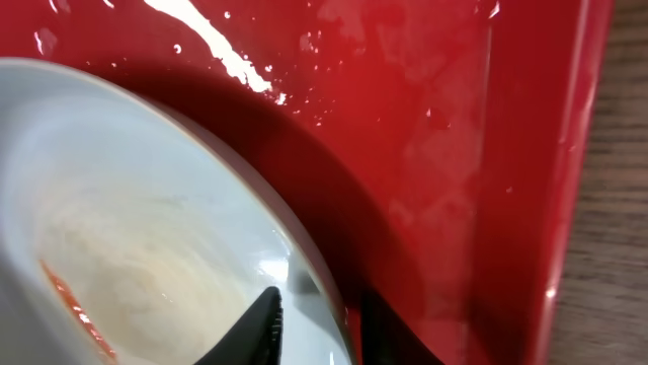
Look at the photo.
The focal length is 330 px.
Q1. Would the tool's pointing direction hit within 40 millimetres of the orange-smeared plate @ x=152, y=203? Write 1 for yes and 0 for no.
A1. 0

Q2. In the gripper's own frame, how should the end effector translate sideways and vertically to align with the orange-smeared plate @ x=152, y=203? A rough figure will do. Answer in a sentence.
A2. Move the gripper 51 millimetres to the left and 24 millimetres up.

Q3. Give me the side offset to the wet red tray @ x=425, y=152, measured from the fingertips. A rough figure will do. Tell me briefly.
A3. About 25 millimetres to the right, I think.

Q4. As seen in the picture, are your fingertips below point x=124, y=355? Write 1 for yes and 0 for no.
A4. 0.

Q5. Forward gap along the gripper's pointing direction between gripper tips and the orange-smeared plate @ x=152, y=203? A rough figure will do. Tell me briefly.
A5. 16 millimetres more.

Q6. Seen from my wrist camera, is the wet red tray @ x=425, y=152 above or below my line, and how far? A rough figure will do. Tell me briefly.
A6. 45 millimetres up relative to the gripper axis.

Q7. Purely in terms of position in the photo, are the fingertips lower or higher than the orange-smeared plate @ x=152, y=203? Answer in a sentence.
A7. The fingertips are lower in the photo.

